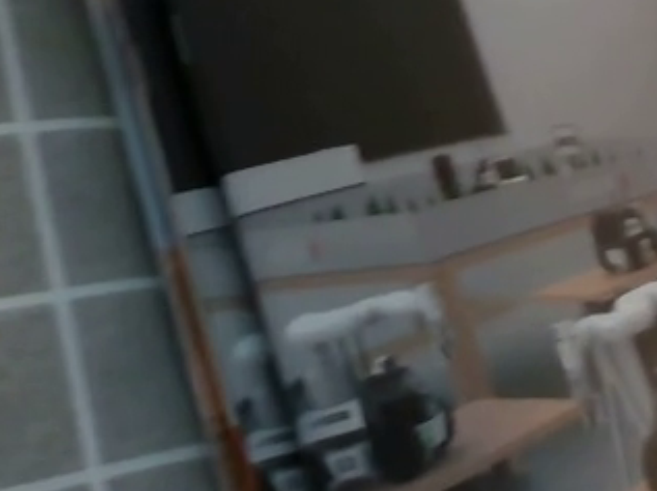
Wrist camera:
If you measured straight from the surface at (166, 42) to the surface at (102, 431) with a ruler, what would you get in centimeters? Answer in JSON. Answer: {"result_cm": 10.9}
Say the depth of the surface at (102, 431). I need it in centimeters. Answer in JSON. Answer: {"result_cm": 32.1}
Give the depth of the surface at (158, 195) relative to the camera. I need it in centimeters. Answer in JSON. Answer: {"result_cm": 33.6}
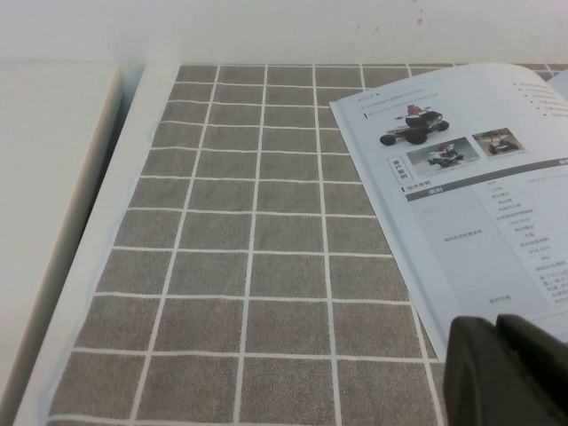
If you measured straight from the surface at (41, 185) to the surface at (214, 265) with a ruler, what would you get in centimeters? Answer in JSON. Answer: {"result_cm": 17.2}
Say the depth of the surface at (41, 185). I need it in centimeters. Answer in JSON. Answer: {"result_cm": 43.2}
Give the depth of the surface at (438, 94) relative to the camera. I need it in centimeters. Answer in JSON. Answer: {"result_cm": 51.5}
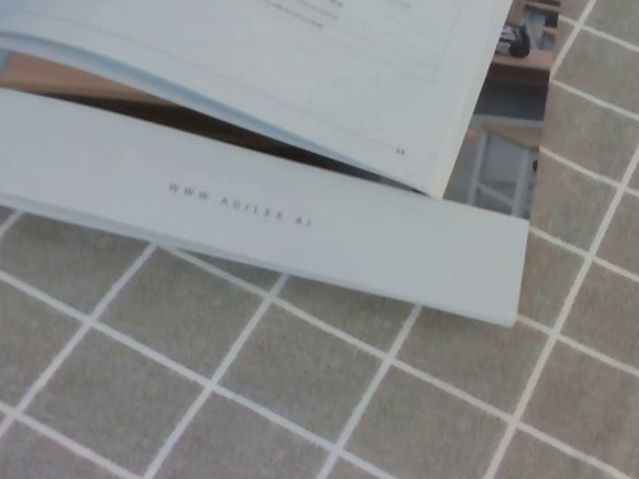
If you measured straight from the surface at (169, 444) to the surface at (377, 444) with a ruler, what would you get in centimeters? Answer in JSON. Answer: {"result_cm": 6.9}
Say the depth of the surface at (38, 278). I need it in centimeters. Answer in JSON. Answer: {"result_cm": 33.3}
Give the depth of the surface at (169, 323) relative to the camera. I need it in centimeters. Answer in JSON. Answer: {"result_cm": 32.7}
